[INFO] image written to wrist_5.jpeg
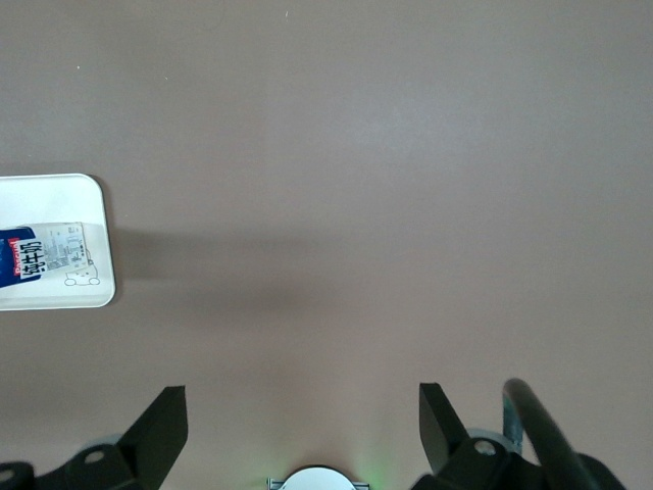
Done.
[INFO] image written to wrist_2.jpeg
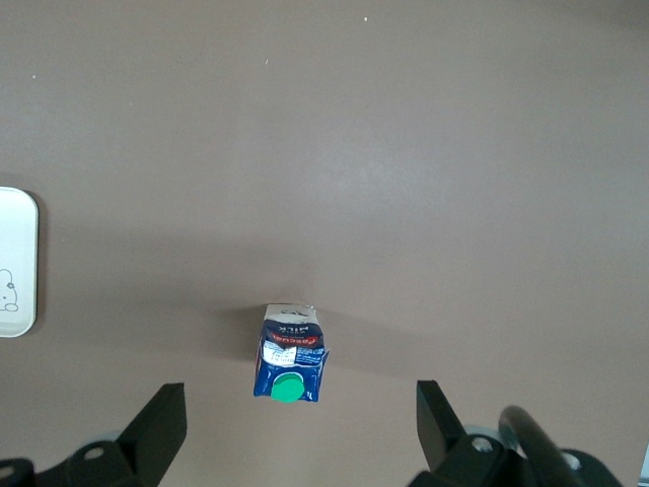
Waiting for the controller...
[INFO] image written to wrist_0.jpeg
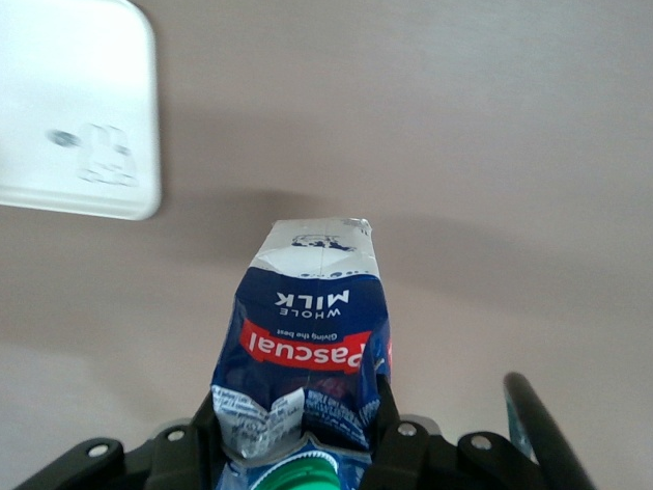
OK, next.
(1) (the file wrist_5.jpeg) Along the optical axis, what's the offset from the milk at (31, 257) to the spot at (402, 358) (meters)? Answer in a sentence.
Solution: Along the optical axis, the spot at (402, 358) lies beyond the milk at (31, 257) by 0.154 m.
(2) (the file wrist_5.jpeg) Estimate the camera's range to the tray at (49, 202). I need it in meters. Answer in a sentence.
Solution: The distance from the camera to the tray at (49, 202) is 0.631 m.
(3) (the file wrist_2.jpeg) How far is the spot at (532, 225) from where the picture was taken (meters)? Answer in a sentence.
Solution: The spot at (532, 225) lies at roughly 0.619 m from the camera.
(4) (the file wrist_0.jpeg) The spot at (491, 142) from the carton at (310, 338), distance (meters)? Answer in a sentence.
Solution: The estimated distance from the carton at (310, 338) to the spot at (491, 142) is 0.360 m.
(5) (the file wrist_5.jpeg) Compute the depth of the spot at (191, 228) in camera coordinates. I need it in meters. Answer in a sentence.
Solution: The spot at (191, 228) lies at roughly 0.639 m from the camera.
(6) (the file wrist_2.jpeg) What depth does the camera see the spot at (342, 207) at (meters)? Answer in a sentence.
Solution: Looking through the camera, the spot at (342, 207) is about 0.598 m away.
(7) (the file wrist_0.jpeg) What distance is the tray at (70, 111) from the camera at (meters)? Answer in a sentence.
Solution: In camera coordinates, the tray at (70, 111) has a depth of 0.414 m.
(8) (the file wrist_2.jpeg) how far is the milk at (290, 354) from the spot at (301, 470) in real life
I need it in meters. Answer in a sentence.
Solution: distance from the spot at (301, 470) to the milk at (290, 354) is roughly 0.344 m
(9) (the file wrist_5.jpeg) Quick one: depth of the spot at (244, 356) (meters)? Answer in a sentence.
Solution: The range from the camera to the spot at (244, 356) is 0.678 m.
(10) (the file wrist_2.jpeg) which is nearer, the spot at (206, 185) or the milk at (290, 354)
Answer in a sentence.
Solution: Of the spot at (206, 185) and the milk at (290, 354), the one in front from the camera's view is the milk at (290, 354).
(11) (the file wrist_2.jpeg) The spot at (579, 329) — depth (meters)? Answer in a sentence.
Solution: Along the camera's viewing axis, the spot at (579, 329) is 0.643 m out.
